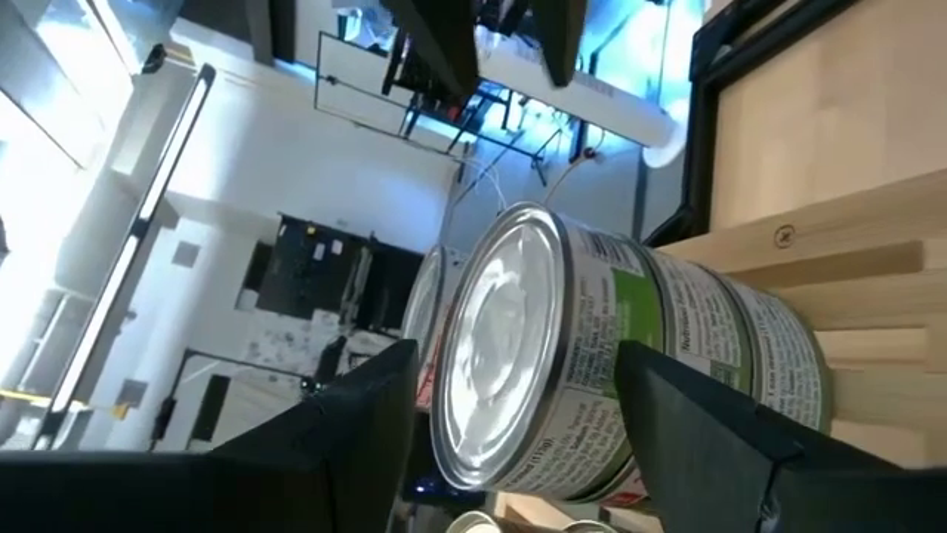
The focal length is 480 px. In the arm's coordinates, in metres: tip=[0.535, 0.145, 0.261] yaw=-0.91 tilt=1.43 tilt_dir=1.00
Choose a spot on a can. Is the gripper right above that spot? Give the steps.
Can: at (441, 265)
Spot straight below the gripper: (541, 360)
Offset right in the picture ≈ -0.066 m
Offset up in the picture ≈ 0.104 m
Picture right, in the arm's axes = (cos(yaw), sin(yaw)) = (cos(-0.91), sin(-0.91)) = (0.614, -0.790)
Picture up, in the arm's axes = (-sin(yaw), cos(yaw)) = (0.790, 0.614)
Move = offset right · picture right + offset up · picture up = -0.066 · (0.614, -0.790) + 0.104 · (0.790, 0.614) = (0.042, 0.116) m
New position = tip + move = (0.535, 0.145) + (0.042, 0.116) = (0.577, 0.261) m
Length of the move = √(0.042² + 0.116²) = 0.123 m
Lined up (within 0.02 m)? 0.123 ≥ 0.02, so no
